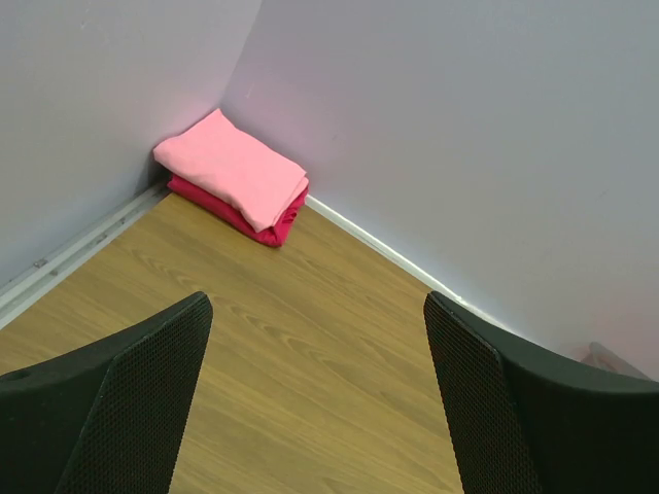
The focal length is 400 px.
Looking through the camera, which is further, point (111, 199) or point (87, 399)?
point (111, 199)

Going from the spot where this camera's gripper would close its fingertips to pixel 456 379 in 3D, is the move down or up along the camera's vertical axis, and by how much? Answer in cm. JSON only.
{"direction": "down", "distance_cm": 2.0}

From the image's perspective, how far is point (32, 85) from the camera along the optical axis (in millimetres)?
334

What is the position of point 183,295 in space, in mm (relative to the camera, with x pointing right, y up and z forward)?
(-184, -53, 497)

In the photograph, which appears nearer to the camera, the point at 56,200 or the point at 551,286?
the point at 56,200

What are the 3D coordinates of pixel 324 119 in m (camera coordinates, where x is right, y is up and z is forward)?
(-0.013, 0.236, 0.715)

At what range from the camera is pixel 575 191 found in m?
0.683

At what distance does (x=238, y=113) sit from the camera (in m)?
0.746

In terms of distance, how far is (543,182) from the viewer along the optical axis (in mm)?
686

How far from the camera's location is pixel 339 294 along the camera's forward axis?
2.148ft

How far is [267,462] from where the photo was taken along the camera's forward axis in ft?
1.370

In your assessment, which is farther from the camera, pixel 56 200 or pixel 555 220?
pixel 555 220

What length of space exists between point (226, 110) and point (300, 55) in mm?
179

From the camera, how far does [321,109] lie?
27.81 inches

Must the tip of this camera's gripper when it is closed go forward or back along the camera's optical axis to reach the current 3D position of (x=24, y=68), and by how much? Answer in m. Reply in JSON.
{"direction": "forward", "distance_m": 0.169}

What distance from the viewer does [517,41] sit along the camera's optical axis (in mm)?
581

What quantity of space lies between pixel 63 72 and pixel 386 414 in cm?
52.8

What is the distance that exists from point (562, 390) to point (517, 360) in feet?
0.071

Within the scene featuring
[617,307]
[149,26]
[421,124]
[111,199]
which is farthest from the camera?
[617,307]

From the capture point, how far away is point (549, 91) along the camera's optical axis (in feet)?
1.992

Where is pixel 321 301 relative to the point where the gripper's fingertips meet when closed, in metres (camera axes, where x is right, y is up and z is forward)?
(-0.011, -0.058, 0.473)

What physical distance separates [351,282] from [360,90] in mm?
324

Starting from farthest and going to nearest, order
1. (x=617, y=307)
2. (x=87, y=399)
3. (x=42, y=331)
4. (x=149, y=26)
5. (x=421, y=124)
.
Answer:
(x=617, y=307) → (x=421, y=124) → (x=149, y=26) → (x=42, y=331) → (x=87, y=399)

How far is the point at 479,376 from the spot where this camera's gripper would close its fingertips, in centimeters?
6.8

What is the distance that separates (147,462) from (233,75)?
0.722 metres

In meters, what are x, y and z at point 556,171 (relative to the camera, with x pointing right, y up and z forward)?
(0.376, 0.137, 0.671)

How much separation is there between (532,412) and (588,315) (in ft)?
2.939
